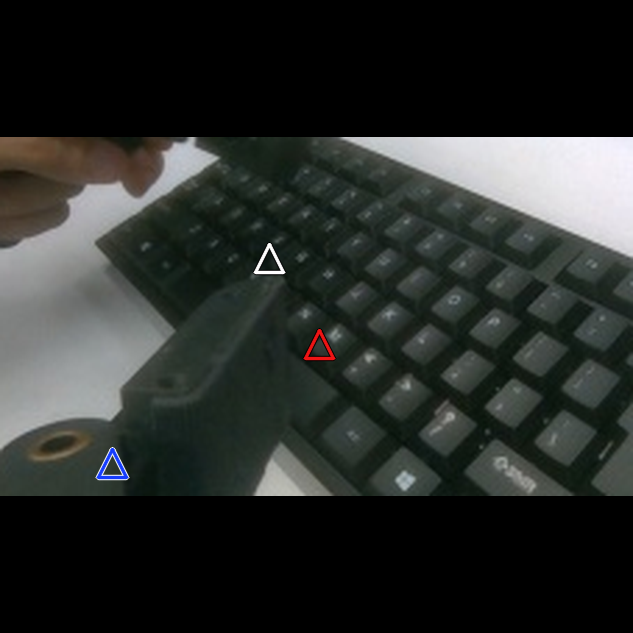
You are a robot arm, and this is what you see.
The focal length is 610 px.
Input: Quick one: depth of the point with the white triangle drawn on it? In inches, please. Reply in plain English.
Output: Maybe 10.5 inches.
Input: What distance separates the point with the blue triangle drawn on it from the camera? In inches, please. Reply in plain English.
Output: I'd say 2.7 inches.
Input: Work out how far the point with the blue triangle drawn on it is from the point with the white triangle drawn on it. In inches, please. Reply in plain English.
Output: Just about 8.0 inches.
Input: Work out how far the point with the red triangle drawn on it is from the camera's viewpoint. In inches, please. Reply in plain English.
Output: Roughly 8.7 inches from the viewpoint.
